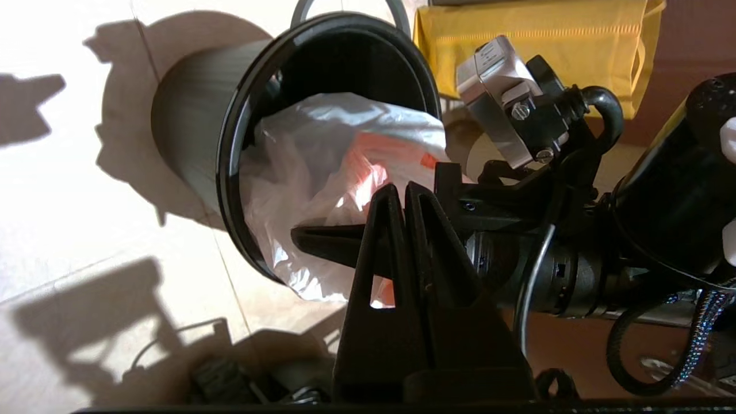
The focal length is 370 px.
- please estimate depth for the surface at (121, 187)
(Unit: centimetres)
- Around 45.3 centimetres.
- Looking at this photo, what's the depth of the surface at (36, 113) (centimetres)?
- Estimated at 38.5 centimetres.
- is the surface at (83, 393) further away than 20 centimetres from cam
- yes
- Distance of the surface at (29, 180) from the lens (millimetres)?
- I'd estimate 393 millimetres.
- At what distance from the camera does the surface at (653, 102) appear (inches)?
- About 31.1 inches from the camera.
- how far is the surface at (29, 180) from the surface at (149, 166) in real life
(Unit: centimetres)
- They're about 11.4 centimetres apart.
